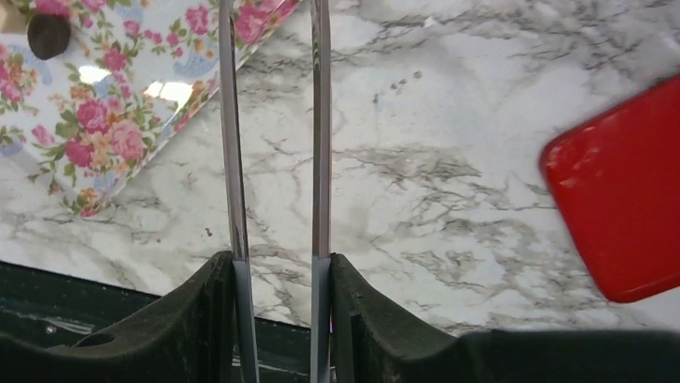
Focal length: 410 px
**To move the floral tray located at (78,114) toward the middle of the image, do I slide it left or right? Return JSON.**
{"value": "right"}

**Gust hitting the floral tray located at (78,114) on its centre-facing side: would it move left or right in the photo? Return JSON.**
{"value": "left"}

